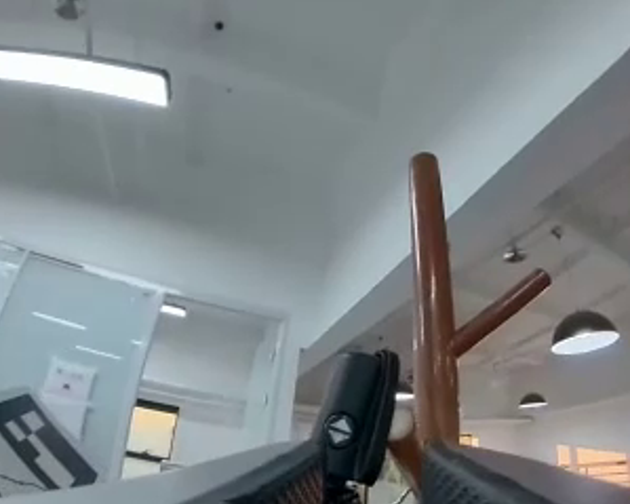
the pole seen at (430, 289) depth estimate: 24.4 cm
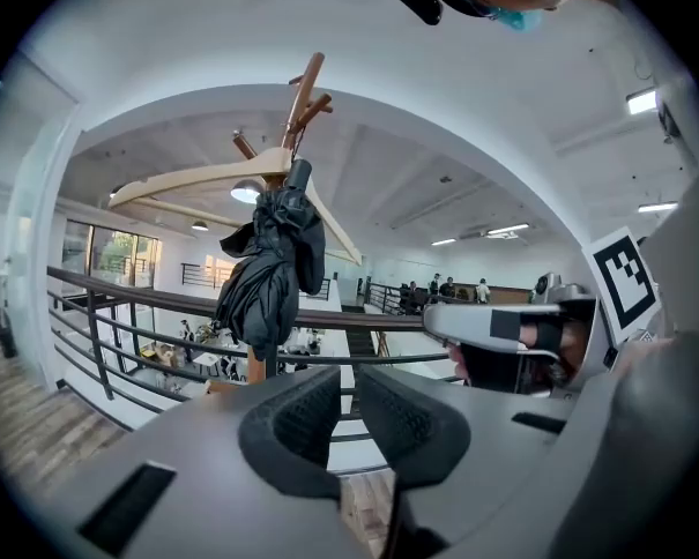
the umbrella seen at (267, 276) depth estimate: 17.2 cm
